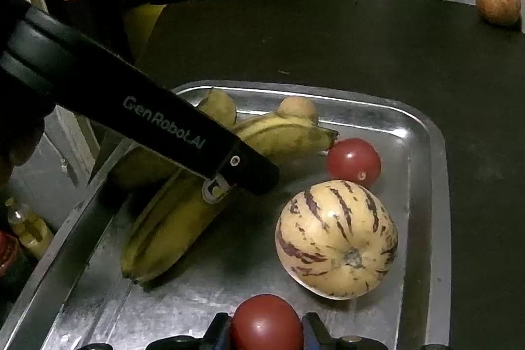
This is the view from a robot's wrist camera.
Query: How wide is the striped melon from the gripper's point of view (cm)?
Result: around 5.3 cm
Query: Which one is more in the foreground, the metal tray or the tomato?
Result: the tomato
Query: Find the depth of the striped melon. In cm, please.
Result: around 15.1 cm
